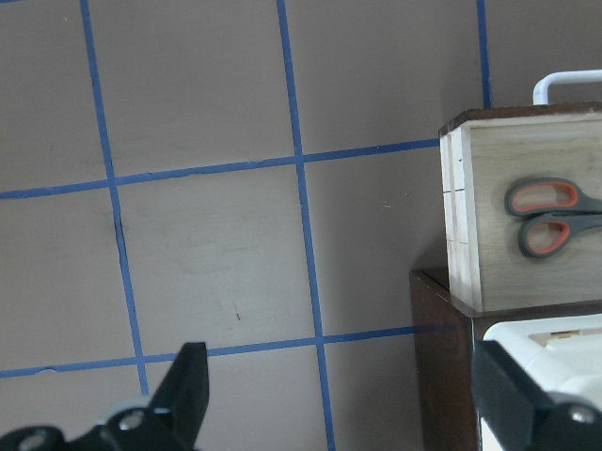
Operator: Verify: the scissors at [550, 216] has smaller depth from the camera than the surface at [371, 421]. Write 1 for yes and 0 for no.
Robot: 1
